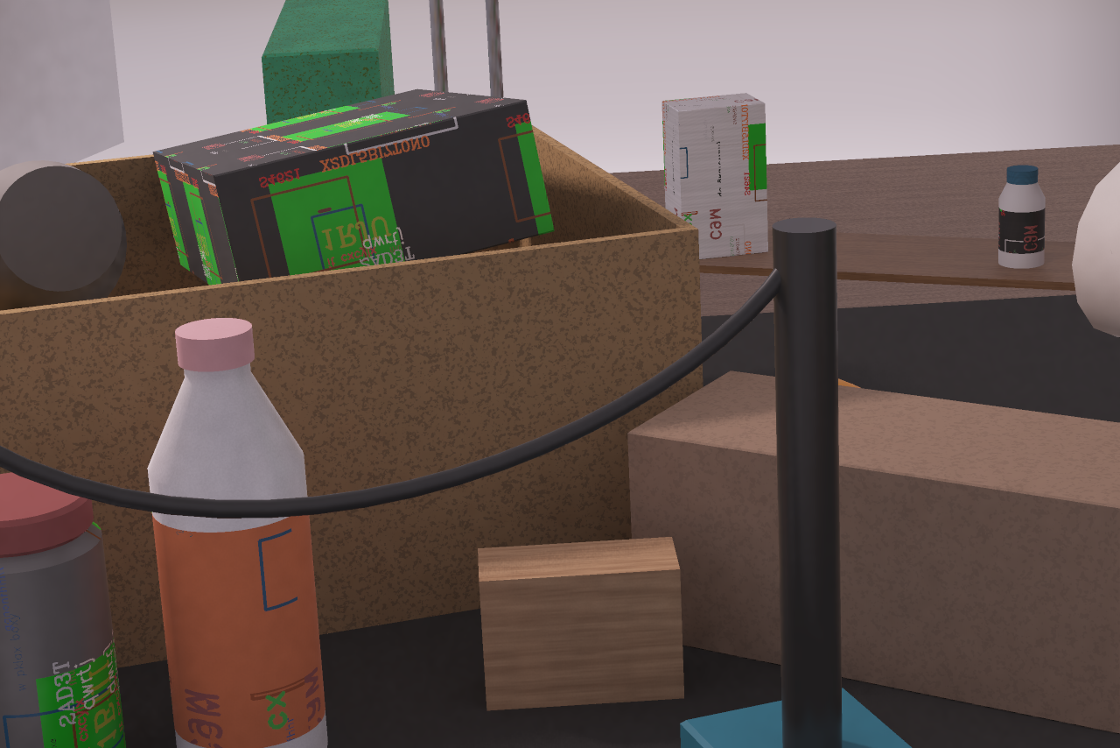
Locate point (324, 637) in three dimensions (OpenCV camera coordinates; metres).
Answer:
(-0.109, 0.121, 1.088)

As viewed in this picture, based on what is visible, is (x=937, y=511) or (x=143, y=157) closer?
(x=937, y=511)

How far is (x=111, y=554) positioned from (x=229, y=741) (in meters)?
0.141

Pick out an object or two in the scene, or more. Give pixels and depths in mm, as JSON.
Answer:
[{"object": "bottle", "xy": [235, 565], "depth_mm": 924}, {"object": "cup", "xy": [57, 236], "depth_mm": 1150}]

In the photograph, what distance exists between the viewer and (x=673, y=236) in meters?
1.089

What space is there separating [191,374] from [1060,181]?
4.698 meters

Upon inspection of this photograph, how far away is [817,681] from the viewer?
0.905 metres

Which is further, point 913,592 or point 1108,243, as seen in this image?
point 1108,243

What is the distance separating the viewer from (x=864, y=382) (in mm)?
1412

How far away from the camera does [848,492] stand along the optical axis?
3.254 feet

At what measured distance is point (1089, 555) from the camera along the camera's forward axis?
942mm

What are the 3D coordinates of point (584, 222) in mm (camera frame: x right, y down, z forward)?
(13, -80, 1242)

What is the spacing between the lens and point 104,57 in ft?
20.447

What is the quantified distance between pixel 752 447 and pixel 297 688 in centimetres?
22.1

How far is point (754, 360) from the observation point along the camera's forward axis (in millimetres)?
1463

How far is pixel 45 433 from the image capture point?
1.026m

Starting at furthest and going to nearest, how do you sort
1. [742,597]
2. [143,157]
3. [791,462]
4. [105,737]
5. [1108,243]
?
[143,157]
[1108,243]
[742,597]
[105,737]
[791,462]

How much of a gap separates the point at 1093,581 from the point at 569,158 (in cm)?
42.3
